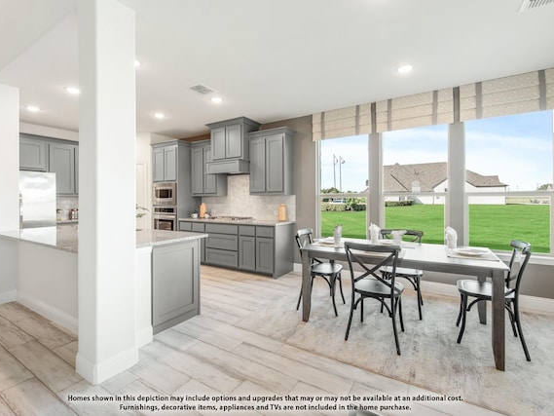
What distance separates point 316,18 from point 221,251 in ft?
12.7

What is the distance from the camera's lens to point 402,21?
95.5 inches

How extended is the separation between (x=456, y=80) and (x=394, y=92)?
2.29 feet

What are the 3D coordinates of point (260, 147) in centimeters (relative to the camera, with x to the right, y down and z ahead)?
(-31, -109, 507)

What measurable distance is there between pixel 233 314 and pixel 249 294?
67 centimetres

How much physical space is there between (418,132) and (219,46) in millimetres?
3073

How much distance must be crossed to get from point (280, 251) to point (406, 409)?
10.3 feet

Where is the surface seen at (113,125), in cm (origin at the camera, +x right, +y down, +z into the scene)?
(-116, -58, 193)

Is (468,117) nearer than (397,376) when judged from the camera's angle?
No

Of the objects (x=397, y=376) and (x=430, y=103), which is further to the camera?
(x=430, y=103)

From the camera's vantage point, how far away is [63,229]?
3.55m

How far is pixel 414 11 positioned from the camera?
2.30 metres

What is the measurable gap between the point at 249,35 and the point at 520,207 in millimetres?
3830

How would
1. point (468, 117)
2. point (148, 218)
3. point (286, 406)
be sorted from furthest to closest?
point (148, 218) → point (468, 117) → point (286, 406)

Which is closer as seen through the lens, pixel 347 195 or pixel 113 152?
pixel 113 152

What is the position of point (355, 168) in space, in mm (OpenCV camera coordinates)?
(1298, -664, 4731)

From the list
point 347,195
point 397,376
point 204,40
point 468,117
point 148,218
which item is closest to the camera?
point 397,376

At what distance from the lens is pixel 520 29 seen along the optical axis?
257 cm

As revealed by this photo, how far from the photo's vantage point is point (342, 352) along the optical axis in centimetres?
236

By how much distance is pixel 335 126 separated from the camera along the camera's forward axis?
4665mm

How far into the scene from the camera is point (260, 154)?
16.6 feet

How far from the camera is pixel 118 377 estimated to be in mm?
1938

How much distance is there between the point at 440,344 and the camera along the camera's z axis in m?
2.52
